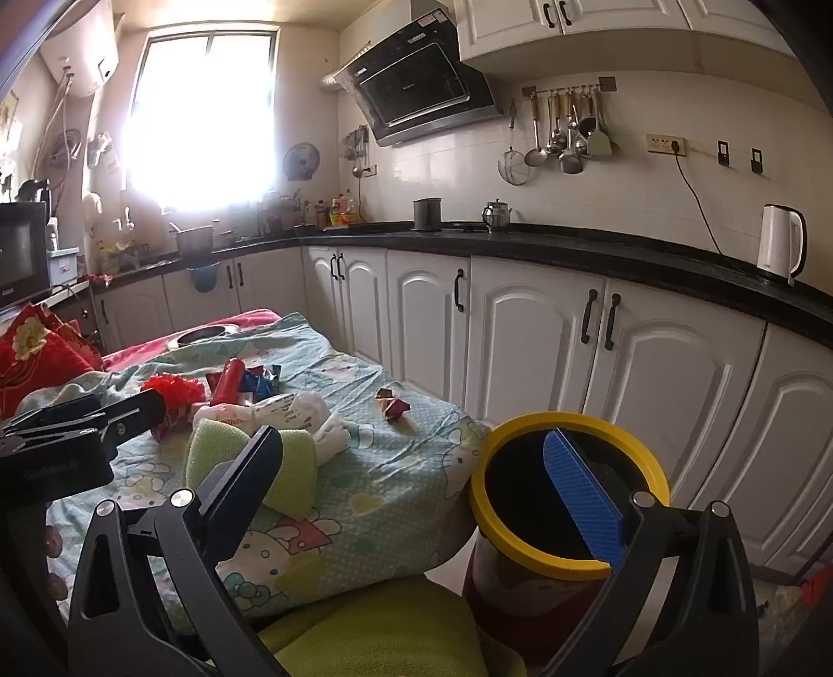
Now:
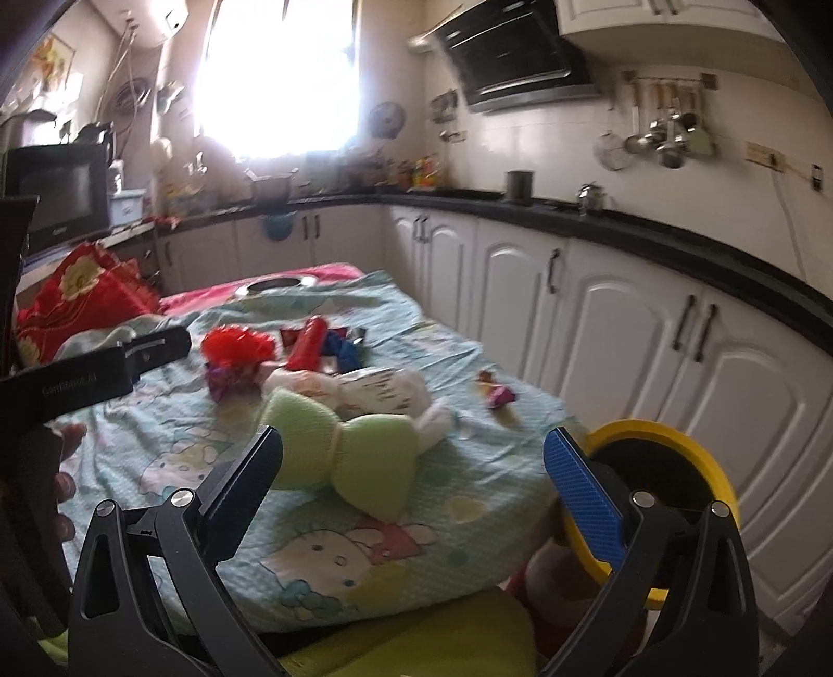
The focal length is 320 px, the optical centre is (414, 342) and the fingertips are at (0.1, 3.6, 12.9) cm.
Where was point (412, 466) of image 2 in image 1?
[314, 471]
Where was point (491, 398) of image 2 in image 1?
[386, 410]
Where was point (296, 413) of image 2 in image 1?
[218, 438]
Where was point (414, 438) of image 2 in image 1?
[312, 447]
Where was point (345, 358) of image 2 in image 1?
[261, 392]
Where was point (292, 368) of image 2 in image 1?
[215, 403]
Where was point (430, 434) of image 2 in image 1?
[327, 444]
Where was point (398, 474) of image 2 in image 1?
[301, 477]
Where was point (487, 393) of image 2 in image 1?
[384, 407]
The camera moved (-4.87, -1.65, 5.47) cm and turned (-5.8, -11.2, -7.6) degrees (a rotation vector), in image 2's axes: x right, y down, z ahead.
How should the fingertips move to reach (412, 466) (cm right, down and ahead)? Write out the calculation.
Same point in image 1: (314, 471)
Lens distortion: too large to triangulate
Depth ≈ 23.2 cm
Right of the camera ≈ -0.1 cm
Down from the camera ≈ 9.5 cm
Offset = (right, down, depth) - fingertips = (-0.1, 9.5, 23.2) - (0.1, 3.6, 12.9) = (-0.2, 5.9, 10.3) cm
If I closed now, would that point be between the fingertips? no
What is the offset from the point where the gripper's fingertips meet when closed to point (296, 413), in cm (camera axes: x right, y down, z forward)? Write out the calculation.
Same point in image 1: (218, 438)
Lens distortion: too large to triangulate
Depth ≈ 22.8 cm
Right of the camera ≈ -8.9 cm
Down from the camera ≈ 5.4 cm
Offset = (right, down, depth) - fingertips = (-8.9, 5.4, 22.8) - (0.1, 3.6, 12.9) = (-9.0, 1.8, 9.9) cm
If I closed now, would that point be between the fingertips? no
